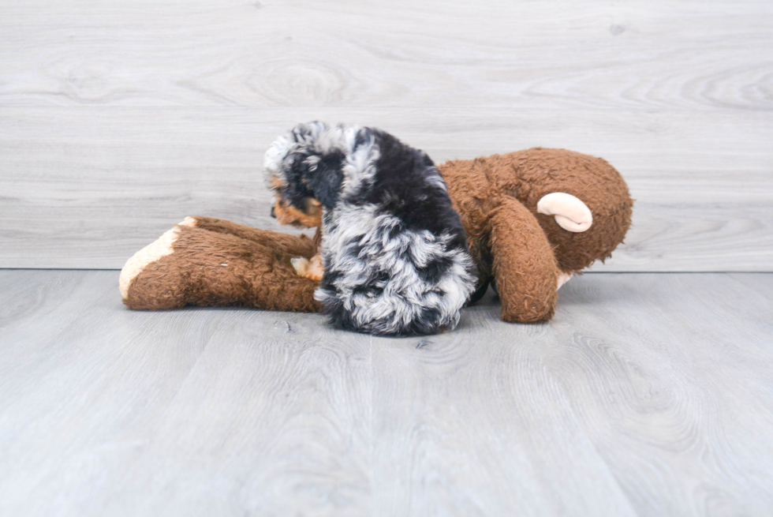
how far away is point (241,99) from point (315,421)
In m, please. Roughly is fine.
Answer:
0.6 meters or so.
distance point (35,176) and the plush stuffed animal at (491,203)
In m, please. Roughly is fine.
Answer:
Somewhere around 0.6 meters.
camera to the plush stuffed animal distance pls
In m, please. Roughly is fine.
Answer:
Roughly 1.1 meters from the viewpoint.
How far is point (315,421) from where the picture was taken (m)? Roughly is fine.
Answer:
Approximately 0.8 meters.
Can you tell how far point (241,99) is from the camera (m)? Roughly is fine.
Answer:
Roughly 1.2 meters from the viewpoint.
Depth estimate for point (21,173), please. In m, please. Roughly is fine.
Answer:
Approximately 1.2 meters.
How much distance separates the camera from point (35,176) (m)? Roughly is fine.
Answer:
Approximately 1.2 meters.
